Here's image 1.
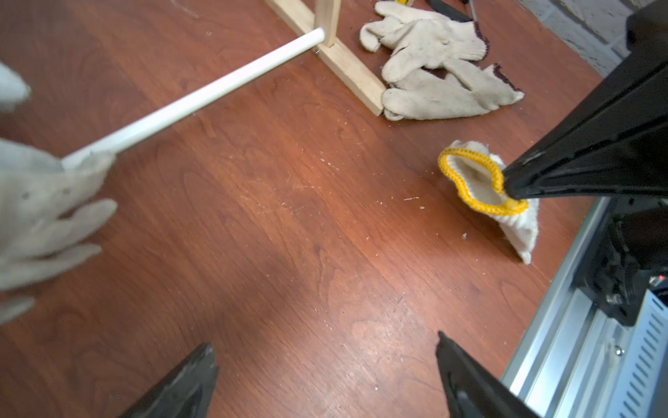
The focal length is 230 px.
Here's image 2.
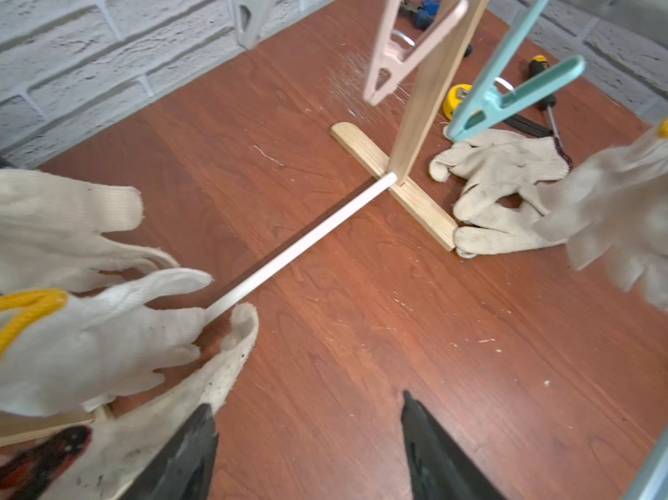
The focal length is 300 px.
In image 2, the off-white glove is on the right.
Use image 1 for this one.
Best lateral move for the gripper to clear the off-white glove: left.
